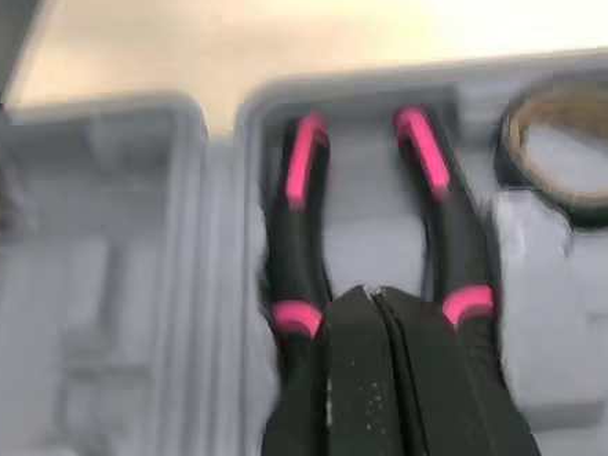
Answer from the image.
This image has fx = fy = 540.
From where the picture was taken, point x=75, y=378 is about 4.8 in away.
From point x=343, y=172 to point x=270, y=149 it is 0.9 in.
As for point x=15, y=247 and point x=185, y=327, the farther away is point x=15, y=247.
Of the two, point x=123, y=429 and point x=343, y=172, the farther is point x=343, y=172.
From where the picture was taken, point x=28, y=398 is about 4.8 in away.
Straight-line distance, point x=123, y=429 to point x=185, y=327: 1.0 in.
Point x=270, y=149 sits 6.1 in from the camera.
